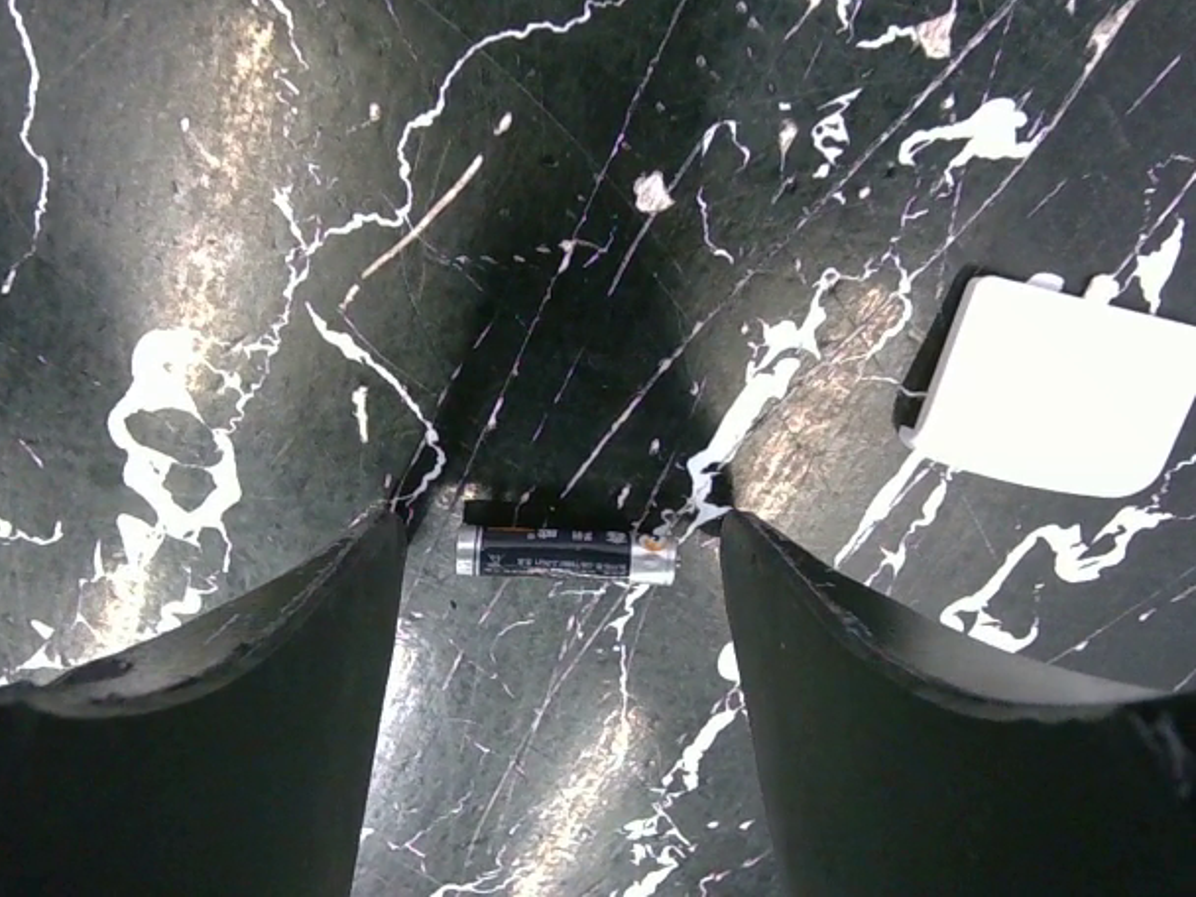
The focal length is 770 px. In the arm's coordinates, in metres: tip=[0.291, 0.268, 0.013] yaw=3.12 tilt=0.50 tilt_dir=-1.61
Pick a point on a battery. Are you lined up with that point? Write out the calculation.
Battery: at (490, 551)
Going straight down, the gripper lands at: (565, 533)
Offset right in the picture ≈ -0.014 m
Offset up in the picture ≈ -0.001 m
Picture right, in the arm's axes = (cos(yaw), sin(yaw)) = (cos(3.12), sin(3.12)) = (-1.000, 0.022)
Picture up, in the arm's axes = (-sin(yaw), cos(yaw)) = (-0.022, -1.000)
Move = offset right · picture right + offset up · picture up = -0.014 · (-1.000, 0.022) + (-0.001) · (-0.022, -1.000) = (0.014, 0.001) m
New position = tip + move = (0.291, 0.268) + (0.014, 0.001) = (0.305, 0.269) m
Length of the move = √(0.014² + 0.001²) = 0.014 m
Lined up (within 0.02 m)? 0.014 < 0.02, so yes
